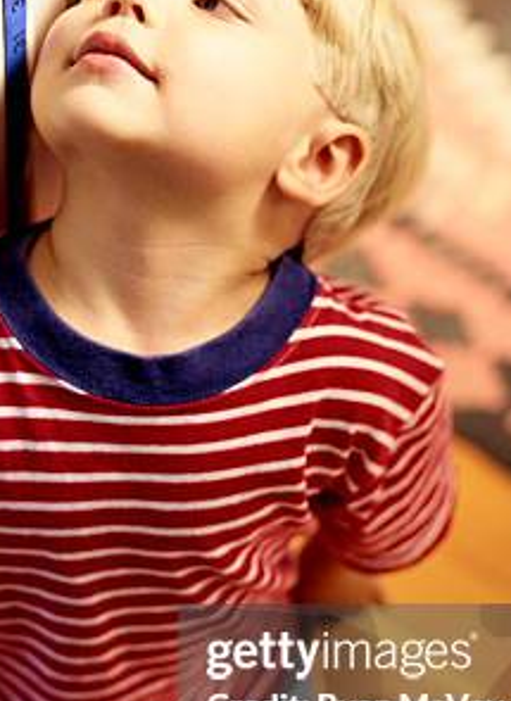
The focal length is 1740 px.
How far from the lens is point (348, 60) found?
2.49 ft

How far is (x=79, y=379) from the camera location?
0.77 metres

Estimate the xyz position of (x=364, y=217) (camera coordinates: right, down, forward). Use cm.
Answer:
(5, -6, 84)

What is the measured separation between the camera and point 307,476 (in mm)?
842

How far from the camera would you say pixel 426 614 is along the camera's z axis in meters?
1.19

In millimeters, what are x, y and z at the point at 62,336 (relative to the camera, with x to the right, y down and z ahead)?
(-85, -6, 772)

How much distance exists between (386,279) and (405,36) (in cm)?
81

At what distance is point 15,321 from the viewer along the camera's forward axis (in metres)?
0.77

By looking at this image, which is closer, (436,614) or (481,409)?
(436,614)

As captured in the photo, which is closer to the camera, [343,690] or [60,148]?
[60,148]

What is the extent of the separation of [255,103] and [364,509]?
25cm

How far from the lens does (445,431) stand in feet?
2.93

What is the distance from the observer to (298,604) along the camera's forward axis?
1.02m

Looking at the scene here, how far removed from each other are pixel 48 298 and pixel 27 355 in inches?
1.1

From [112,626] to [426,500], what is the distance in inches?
6.9

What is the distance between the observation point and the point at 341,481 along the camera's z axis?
34.1 inches

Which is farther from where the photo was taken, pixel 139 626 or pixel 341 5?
pixel 139 626

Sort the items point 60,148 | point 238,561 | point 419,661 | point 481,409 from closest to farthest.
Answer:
1. point 60,148
2. point 238,561
3. point 419,661
4. point 481,409

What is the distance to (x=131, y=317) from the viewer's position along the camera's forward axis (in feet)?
2.56

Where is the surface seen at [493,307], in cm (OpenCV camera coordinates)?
(21, -4, 158)

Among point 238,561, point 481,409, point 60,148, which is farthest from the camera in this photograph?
point 481,409

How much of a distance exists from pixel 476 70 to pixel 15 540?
1057 mm

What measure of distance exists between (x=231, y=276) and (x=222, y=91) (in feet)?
0.34
